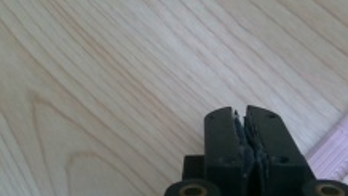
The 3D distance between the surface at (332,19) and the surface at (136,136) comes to 0.082m.
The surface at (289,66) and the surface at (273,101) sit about 0.014m from each other.
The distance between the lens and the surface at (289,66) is 0.119m.
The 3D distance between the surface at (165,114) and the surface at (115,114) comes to 0.018m.
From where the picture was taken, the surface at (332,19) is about 0.121m away.
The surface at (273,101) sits 0.116m from the camera.
